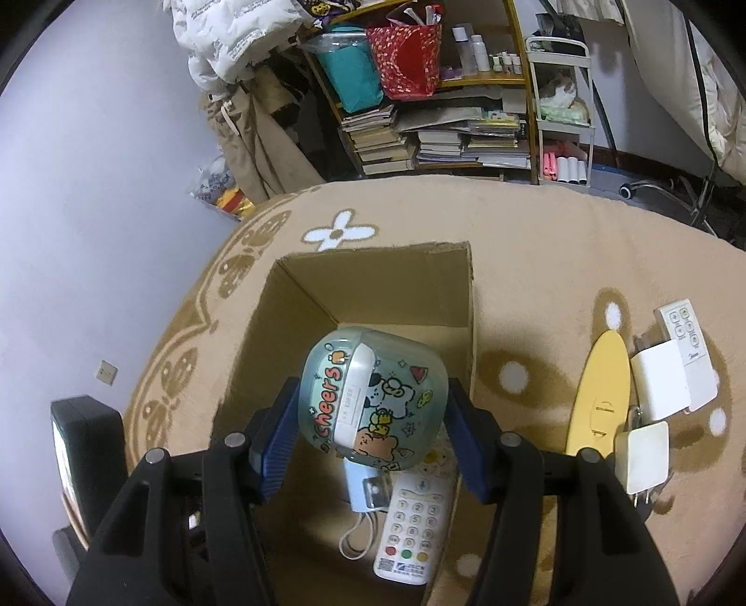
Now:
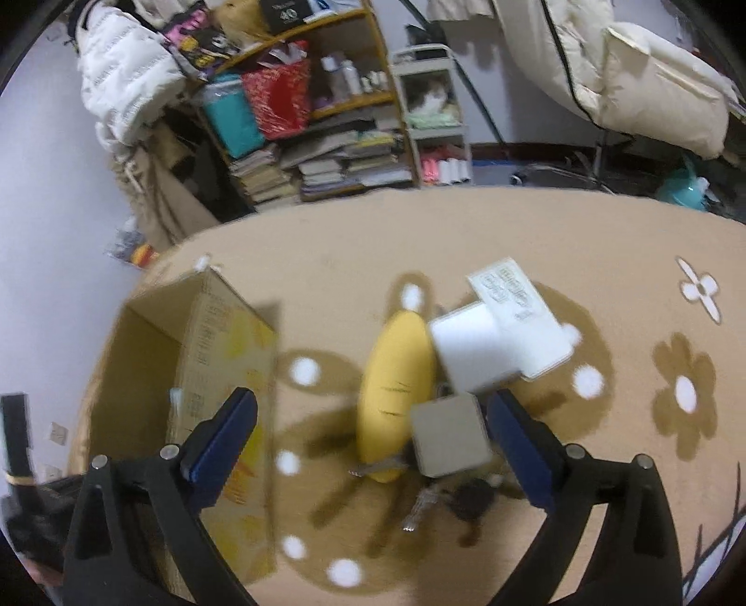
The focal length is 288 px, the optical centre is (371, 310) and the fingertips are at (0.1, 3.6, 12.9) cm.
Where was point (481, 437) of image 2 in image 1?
[666, 461]
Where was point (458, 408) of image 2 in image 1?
[658, 433]
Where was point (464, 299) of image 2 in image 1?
[651, 327]
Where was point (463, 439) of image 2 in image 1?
[656, 461]
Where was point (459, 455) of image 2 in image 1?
[652, 476]
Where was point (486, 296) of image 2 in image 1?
[672, 332]
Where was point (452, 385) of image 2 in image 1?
[644, 410]
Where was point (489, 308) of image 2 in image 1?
[678, 345]
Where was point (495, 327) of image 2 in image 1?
[681, 363]
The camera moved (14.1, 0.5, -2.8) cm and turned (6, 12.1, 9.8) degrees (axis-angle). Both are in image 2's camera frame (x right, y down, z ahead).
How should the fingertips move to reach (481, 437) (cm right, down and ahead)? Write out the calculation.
Match in image 1: (666, 461)
Lens distortion: too large to triangulate
Estimated depth ≈ 16.3 cm
Right of the camera ≈ 7.1 cm
Down from the camera ≈ 8.2 cm
From the fingertips = (right, down, depth) - fingertips = (7.1, 8.2, 16.3) - (0.1, 3.6, 12.9) = (7.0, 4.6, 3.4) cm
Would the fingertips close on that exact spot? no
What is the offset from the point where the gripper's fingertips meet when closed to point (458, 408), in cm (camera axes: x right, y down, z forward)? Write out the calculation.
Match in image 1: (658, 433)
Lens distortion: too large to triangulate
Estimated depth ≈ 17.7 cm
Right of the camera ≈ 5.8 cm
Down from the camera ≈ 6.5 cm
From the fingertips = (right, down, depth) - fingertips = (5.8, 6.5, 17.7) - (0.1, 3.6, 12.9) = (5.7, 2.9, 4.8) cm
Would the fingertips close on that exact spot? no
